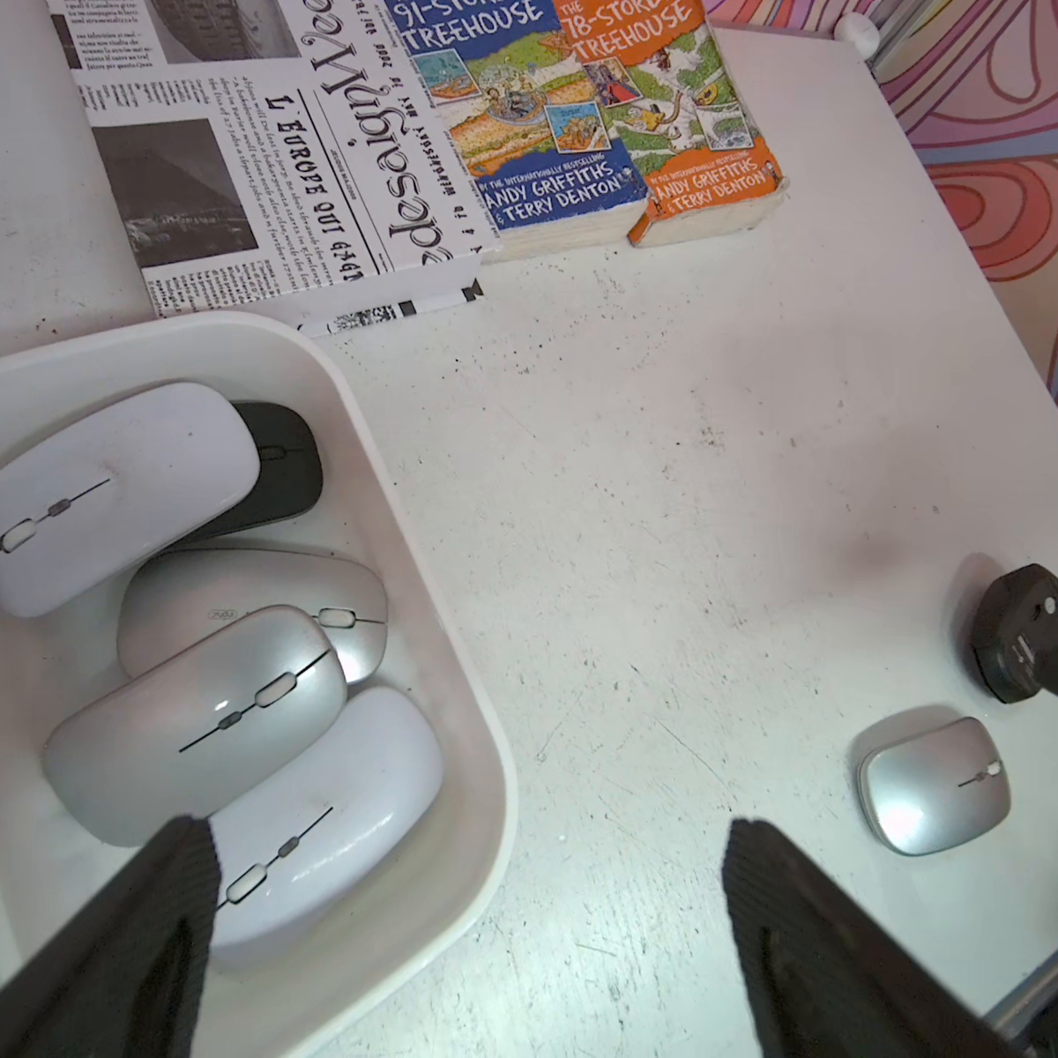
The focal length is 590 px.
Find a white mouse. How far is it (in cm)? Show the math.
Position in the image: (302, 835)
Endpoints: (267, 779), (356, 883)
Apparent span = √((356 - 267)² + (883 - 779)²) = 137 px
Real span ≈ 5.3 cm
Distance from the camera = focal length · real span / apparent span = 590 · 5.3 / 137 = 22.8 cm
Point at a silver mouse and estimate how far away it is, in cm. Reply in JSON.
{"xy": [931, 784], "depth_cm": 33.4}
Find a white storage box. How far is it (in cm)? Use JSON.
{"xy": [3, 674], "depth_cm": 23.3}
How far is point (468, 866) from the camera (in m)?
0.242
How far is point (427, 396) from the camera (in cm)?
33.7
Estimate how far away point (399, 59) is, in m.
0.352
